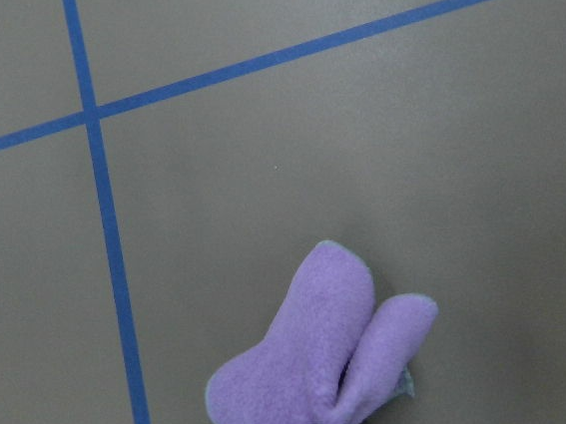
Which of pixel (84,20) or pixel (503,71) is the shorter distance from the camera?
pixel (503,71)
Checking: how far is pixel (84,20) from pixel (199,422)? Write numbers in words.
two hundred ninety-two millimetres
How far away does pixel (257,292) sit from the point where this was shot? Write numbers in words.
two hundred eighty-eight millimetres
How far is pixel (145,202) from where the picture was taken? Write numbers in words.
three hundred nine millimetres
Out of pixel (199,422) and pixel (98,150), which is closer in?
pixel (199,422)
